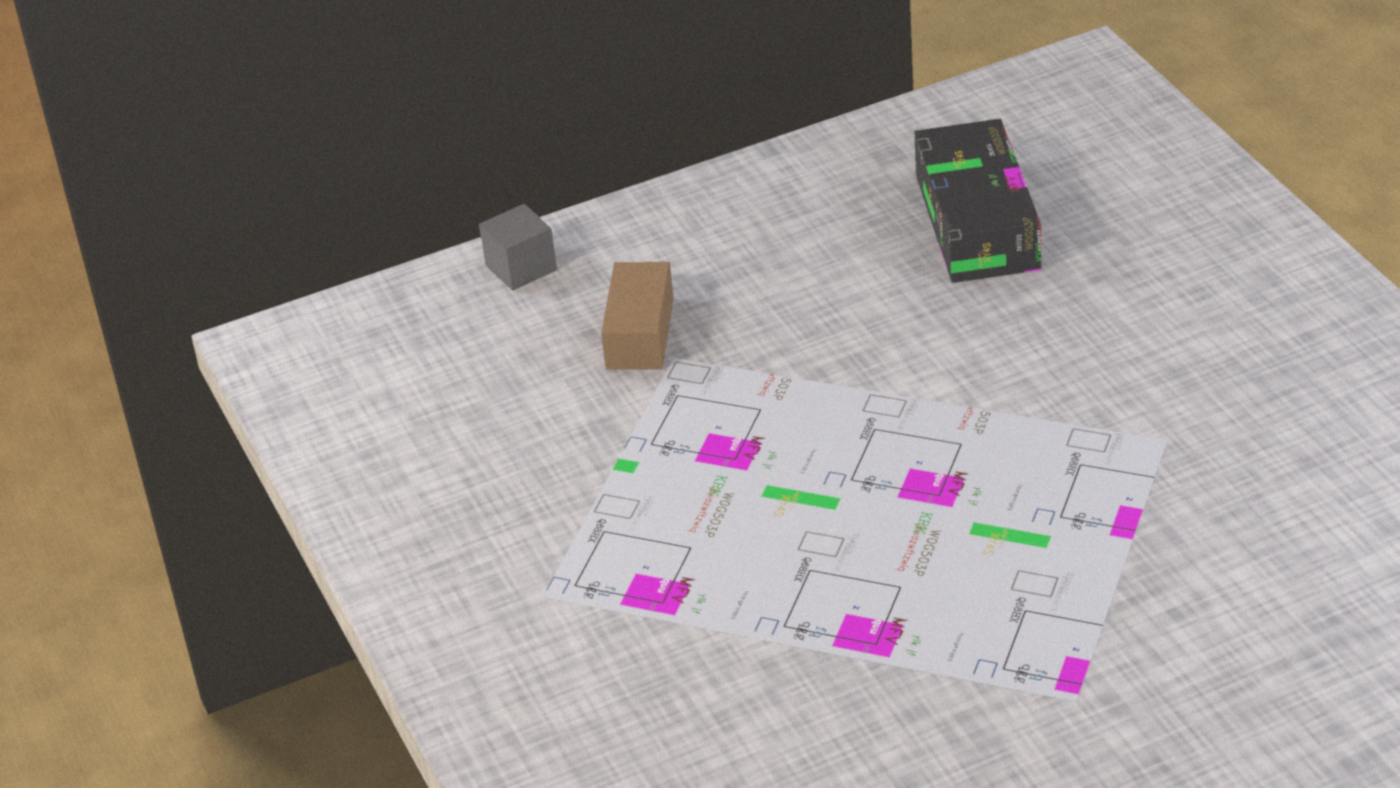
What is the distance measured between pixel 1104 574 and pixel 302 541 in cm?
44.9

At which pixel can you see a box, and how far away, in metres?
(637, 315), 1.739 metres

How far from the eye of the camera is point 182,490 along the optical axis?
2.274m

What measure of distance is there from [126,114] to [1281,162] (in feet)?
4.168

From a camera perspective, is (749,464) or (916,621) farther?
(749,464)

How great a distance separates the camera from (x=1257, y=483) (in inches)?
64.14

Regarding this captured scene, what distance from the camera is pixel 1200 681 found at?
1519 mm

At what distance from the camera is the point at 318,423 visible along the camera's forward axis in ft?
5.679

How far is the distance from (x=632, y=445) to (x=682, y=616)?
14.5cm

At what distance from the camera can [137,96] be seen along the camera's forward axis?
205.7 centimetres

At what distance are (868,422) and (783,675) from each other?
0.205 metres

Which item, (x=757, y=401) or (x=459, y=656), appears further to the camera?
(x=757, y=401)

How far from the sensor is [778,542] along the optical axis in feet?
5.323

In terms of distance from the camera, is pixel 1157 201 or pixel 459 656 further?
pixel 1157 201

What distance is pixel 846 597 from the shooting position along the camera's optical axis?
1.585 m

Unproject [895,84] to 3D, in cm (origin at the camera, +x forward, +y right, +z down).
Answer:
(235.2, 15.6, -24.7)

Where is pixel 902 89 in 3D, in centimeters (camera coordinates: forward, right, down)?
(235.8, 16.2, -24.4)

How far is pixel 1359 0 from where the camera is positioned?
10.128 feet
